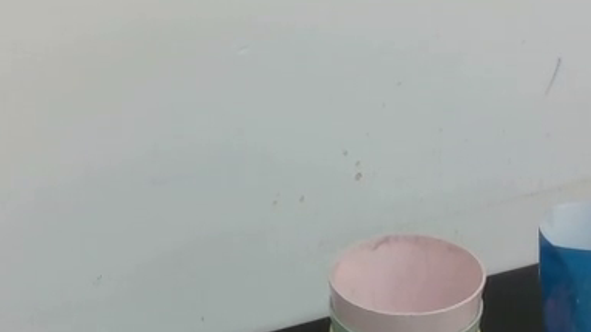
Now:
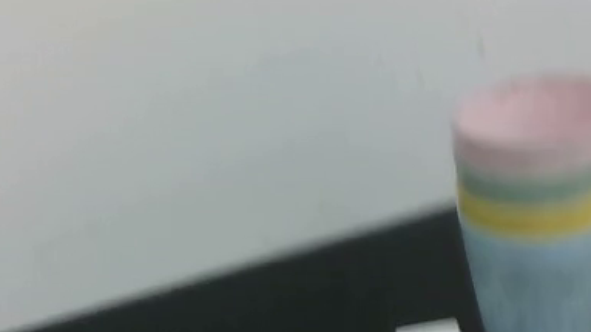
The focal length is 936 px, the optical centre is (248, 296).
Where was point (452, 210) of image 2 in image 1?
[325, 329]
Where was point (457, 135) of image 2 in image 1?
[331, 294]
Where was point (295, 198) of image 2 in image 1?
[174, 308]
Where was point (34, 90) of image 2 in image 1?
out of view
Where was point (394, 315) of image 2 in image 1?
out of view
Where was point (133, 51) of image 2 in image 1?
[18, 167]
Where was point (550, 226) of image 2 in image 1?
out of view
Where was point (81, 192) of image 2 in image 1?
out of view
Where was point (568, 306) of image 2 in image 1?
out of view
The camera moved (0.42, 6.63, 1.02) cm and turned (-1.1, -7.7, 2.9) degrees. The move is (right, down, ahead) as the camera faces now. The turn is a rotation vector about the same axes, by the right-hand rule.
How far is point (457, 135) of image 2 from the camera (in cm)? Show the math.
In image 1: (331, 294)
Lens distortion: small
With the camera's turn undone = (331, 294) rotated by (1.1, 7.7, -2.9) degrees = (459, 268)
Shift in y = 268 - 135 = 133 px
Pixels from centre = 268 - 296 = -28 px
Depth = (focal length × move down - pixels from centre × move ahead) / shift = (936 × 6.63 - (-28) × 1.02) / 133 = (6205.68 - (-28.56)) / 133 = 6234.24 / 133 = 46.9 cm
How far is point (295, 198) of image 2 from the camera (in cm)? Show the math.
In image 1: (174, 308)
Lens distortion: small
With the camera's turn undone = (174, 308) rotated by (1.1, 7.7, -2.9) degrees = (300, 291)
Shift in y = 291 - 198 = 93 px
Pixels from centre = 291 - 296 = -5 px
Depth = (focal length × move down - pixels from centre × move ahead) / shift = (936 × 6.63 - (-5) × 1.02) / 93 = (6205.68 - (-5.1)) / 93 = 6210.78 / 93 = 66.8 cm
